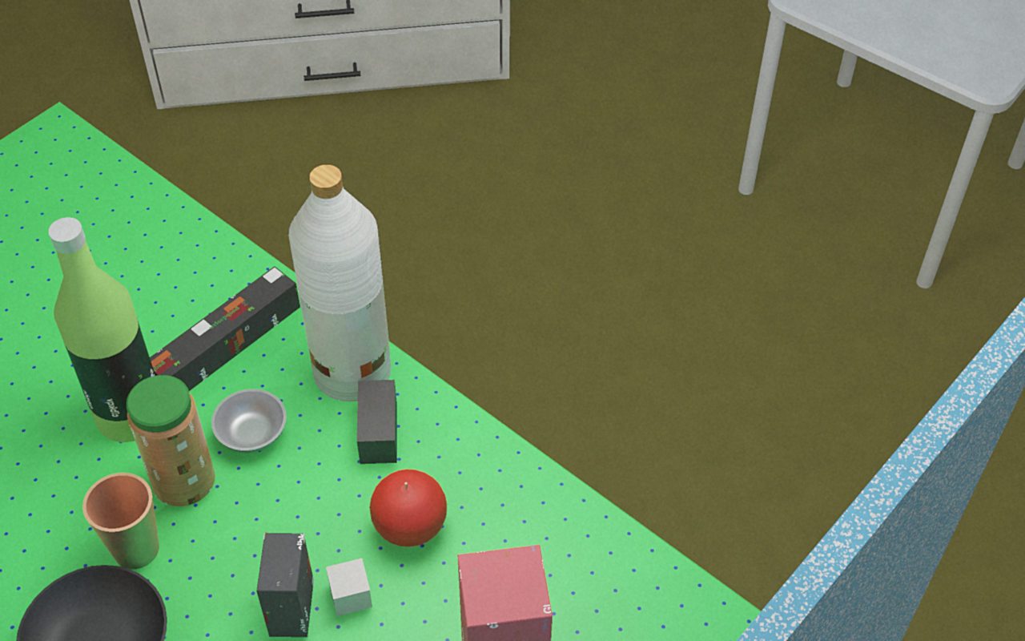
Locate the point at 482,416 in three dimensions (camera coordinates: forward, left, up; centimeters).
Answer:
(158.9, 3.3, -10.5)

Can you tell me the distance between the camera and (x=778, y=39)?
2.471 meters

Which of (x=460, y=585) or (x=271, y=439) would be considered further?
(x=271, y=439)

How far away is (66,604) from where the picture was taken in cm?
143.3

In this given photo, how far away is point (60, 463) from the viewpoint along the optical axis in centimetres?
154.8

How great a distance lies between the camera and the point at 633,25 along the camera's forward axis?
3.075 m

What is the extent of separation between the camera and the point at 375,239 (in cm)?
143.9

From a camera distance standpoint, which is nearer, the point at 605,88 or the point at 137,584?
the point at 137,584

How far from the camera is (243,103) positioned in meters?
2.920

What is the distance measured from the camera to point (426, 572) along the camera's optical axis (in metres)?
1.469

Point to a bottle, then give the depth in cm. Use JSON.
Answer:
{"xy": [340, 288], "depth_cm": 144.7}

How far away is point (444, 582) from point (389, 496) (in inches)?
4.15

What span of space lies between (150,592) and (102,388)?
217mm

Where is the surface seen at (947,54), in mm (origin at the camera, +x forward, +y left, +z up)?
(2336, -702, 429)

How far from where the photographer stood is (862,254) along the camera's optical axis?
105.48 inches

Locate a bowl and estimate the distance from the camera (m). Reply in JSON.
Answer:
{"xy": [249, 421], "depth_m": 1.578}

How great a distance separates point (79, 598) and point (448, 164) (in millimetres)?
1526

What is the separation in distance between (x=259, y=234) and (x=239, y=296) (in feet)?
3.577

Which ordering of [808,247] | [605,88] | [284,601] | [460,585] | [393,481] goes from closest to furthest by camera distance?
[460,585], [284,601], [393,481], [808,247], [605,88]
